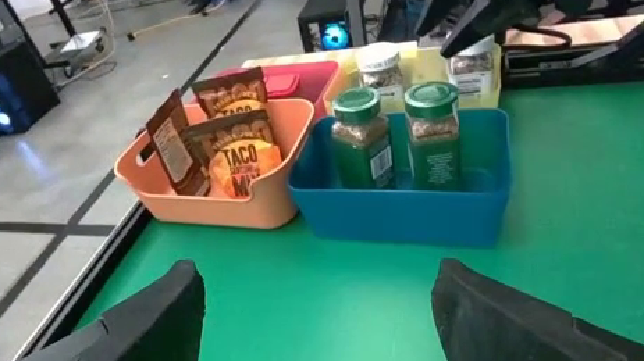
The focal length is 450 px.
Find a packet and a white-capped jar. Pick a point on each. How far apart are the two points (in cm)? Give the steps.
Packet: at (232, 95), depth: about 50.7 cm
White-capped jar: at (377, 57), depth: about 48.7 cm
Difference across the image: about 16.2 cm
Depth difference = 50.7 - 48.7 = 2.0 cm
Total distance = sqrt(difference across the image^2 + depth difference^2) = sqrt(16.2^2 + 2.0^2) = 16.3 cm
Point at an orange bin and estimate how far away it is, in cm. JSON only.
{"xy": [263, 210], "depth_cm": 46.0}
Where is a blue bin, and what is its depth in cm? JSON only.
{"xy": [405, 215], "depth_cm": 39.4}
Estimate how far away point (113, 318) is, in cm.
7.3
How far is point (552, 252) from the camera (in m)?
0.379
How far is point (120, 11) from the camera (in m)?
5.253
